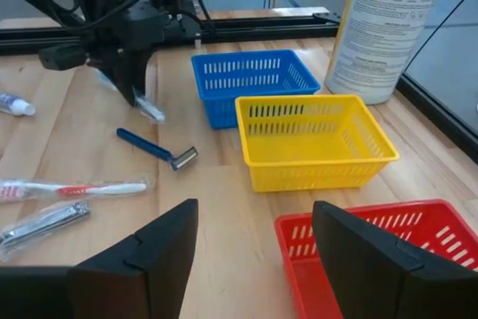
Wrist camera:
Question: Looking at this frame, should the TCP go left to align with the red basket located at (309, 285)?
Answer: no

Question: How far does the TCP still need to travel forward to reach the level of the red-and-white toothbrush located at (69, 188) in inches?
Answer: 7.0

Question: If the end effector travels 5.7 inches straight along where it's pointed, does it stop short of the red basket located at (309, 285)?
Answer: no

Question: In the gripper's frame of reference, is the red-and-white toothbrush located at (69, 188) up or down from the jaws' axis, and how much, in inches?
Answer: 3.0 down

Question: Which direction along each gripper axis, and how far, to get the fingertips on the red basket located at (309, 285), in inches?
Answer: 2.1 right, 5.0 down, 3.7 forward

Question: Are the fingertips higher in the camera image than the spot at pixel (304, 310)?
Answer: yes

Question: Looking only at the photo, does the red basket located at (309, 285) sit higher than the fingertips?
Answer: no

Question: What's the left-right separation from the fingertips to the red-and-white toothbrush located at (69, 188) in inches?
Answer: 7.3 left

